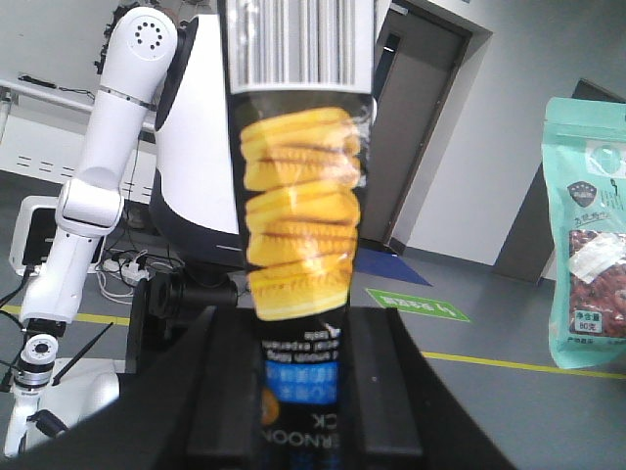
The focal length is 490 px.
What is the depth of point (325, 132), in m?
0.085
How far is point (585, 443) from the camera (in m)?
2.199
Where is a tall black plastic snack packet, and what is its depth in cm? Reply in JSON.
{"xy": [298, 56], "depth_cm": 8.4}
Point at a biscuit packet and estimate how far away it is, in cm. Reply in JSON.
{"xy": [583, 147], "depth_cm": 35.0}
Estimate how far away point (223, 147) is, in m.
0.784
